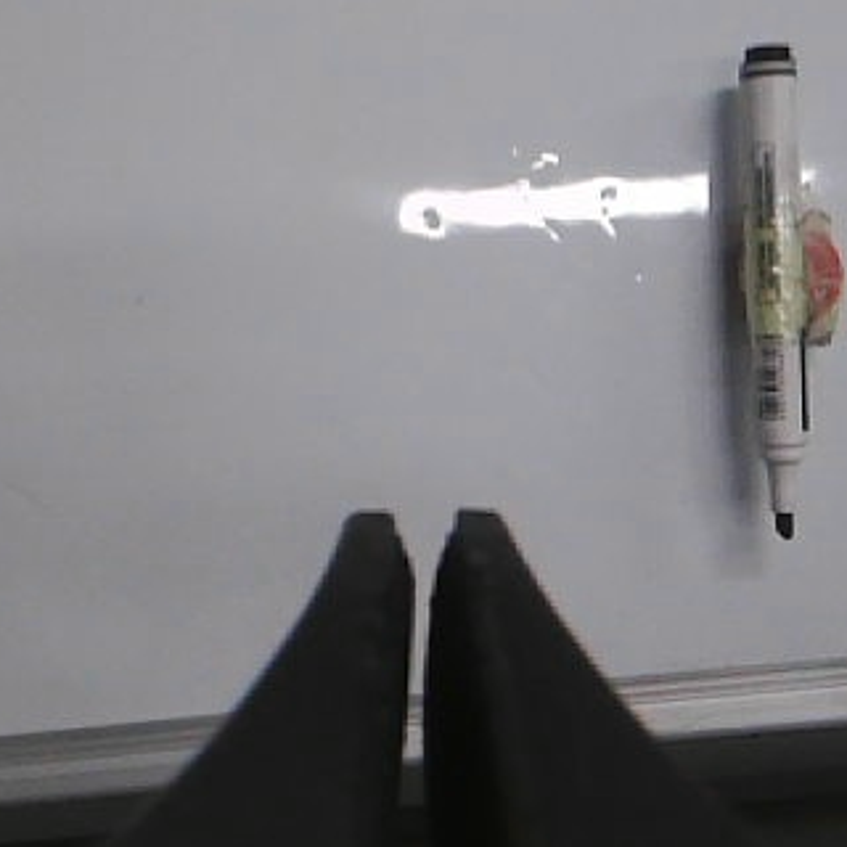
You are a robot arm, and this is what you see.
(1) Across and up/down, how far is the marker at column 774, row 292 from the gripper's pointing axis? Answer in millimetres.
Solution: right by 98 mm and down by 67 mm
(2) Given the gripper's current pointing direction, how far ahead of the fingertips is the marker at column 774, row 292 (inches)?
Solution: 9 in
